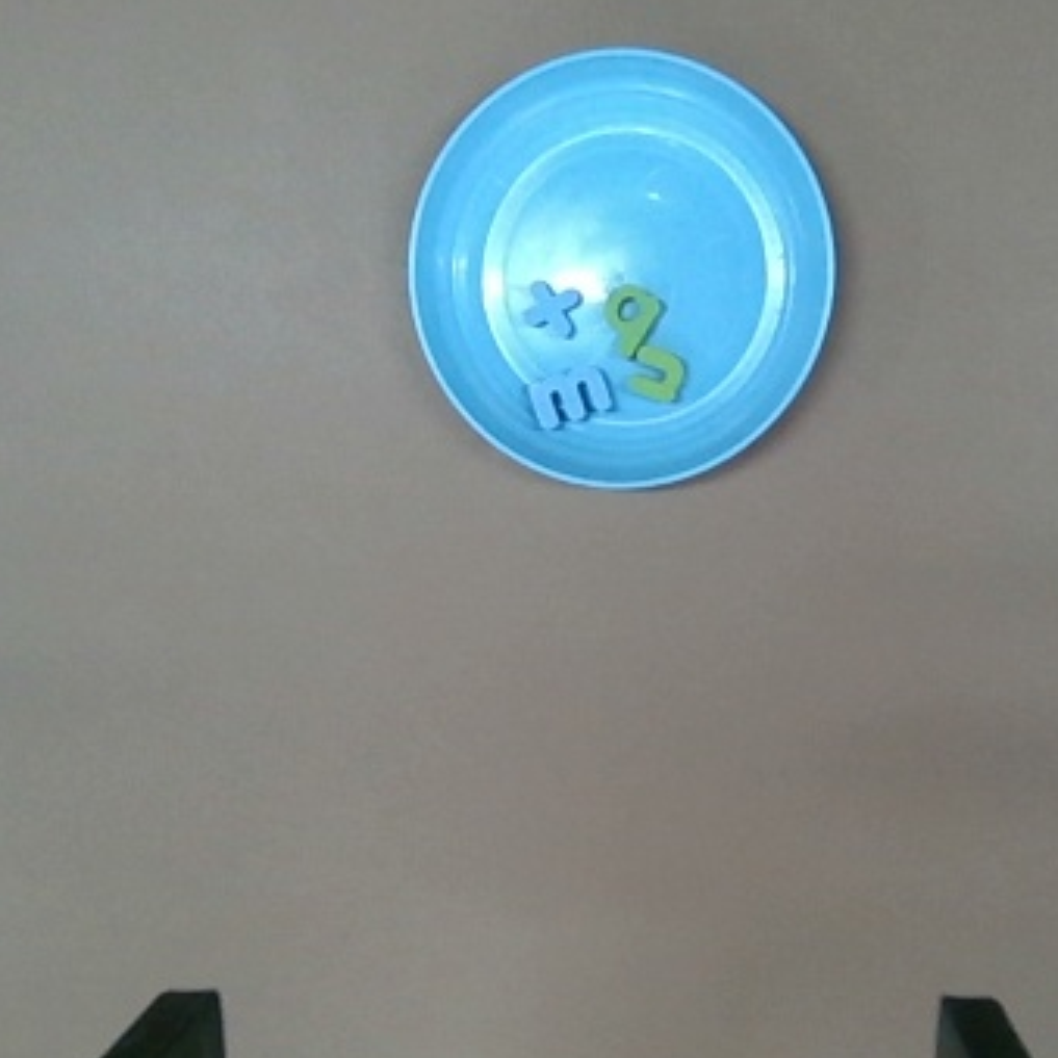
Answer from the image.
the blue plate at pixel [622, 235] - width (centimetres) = 19.9
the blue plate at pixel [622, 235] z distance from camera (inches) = 22.7
